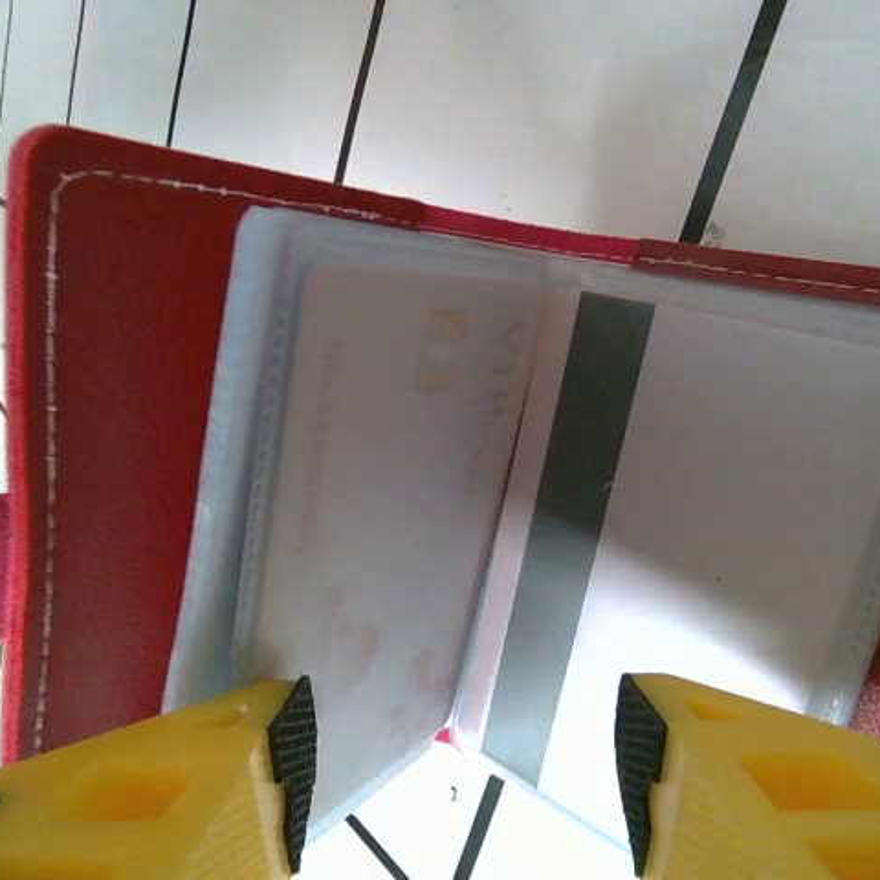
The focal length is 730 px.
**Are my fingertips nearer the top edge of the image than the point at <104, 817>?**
yes

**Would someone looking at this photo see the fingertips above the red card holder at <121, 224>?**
no

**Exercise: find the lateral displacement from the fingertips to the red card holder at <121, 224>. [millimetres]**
left: 37 millimetres

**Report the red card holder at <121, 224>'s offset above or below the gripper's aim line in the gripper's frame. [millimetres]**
up: 59 millimetres

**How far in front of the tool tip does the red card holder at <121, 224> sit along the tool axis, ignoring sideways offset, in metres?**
around 0.011 metres

